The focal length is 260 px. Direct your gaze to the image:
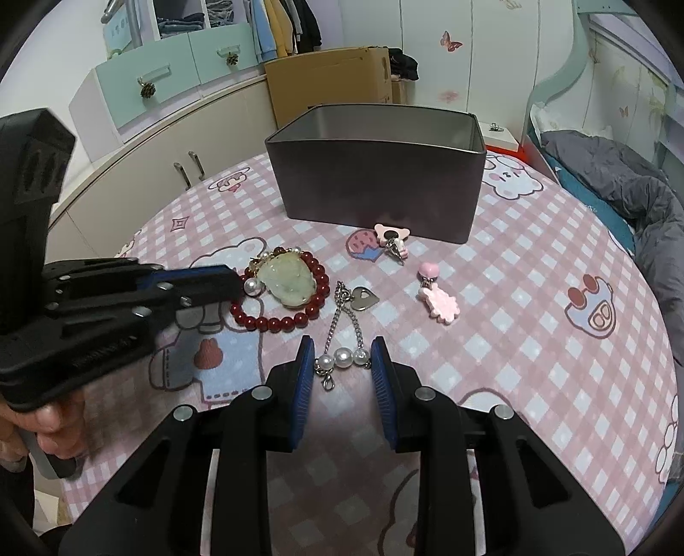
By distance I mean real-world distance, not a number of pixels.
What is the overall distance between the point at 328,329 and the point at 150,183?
722mm

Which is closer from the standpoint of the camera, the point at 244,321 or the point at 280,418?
the point at 280,418

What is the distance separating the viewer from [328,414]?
11.0 cm

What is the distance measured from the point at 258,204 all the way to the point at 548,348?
0.25m

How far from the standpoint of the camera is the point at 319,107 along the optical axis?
20.7cm

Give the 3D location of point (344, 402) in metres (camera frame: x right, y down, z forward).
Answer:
(0.001, 0.058, 0.114)

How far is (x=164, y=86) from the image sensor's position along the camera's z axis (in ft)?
1.74

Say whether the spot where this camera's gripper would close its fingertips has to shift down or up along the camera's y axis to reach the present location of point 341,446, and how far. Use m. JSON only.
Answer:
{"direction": "down", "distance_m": 0.038}

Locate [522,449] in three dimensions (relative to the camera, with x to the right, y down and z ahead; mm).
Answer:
(51, 48, 50)

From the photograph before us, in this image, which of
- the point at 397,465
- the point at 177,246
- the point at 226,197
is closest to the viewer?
the point at 397,465

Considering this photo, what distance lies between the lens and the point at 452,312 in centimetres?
13.0

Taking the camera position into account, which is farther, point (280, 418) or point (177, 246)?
point (177, 246)

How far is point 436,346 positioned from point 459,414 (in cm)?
6.1

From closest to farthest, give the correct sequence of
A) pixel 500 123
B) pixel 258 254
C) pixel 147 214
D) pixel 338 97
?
pixel 258 254 < pixel 147 214 < pixel 338 97 < pixel 500 123

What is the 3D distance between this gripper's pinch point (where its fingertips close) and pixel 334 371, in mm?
11

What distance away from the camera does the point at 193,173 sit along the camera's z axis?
2.267 feet

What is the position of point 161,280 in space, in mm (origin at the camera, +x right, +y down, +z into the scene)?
(-90, 1, 111)

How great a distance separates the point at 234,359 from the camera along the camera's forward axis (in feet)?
0.44

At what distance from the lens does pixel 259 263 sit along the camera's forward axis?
6.74 inches

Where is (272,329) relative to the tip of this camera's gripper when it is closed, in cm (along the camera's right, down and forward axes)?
(-3.9, -0.9, 1.2)

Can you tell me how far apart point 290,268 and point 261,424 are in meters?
0.11

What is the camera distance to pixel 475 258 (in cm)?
15.8

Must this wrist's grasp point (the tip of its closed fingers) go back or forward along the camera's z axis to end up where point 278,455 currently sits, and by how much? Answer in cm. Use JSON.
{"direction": "back", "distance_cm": 3.1}

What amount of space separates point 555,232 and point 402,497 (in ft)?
0.71

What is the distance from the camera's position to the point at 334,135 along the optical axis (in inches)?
8.99

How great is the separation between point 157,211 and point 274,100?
65.8 centimetres

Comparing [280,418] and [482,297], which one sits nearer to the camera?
[280,418]
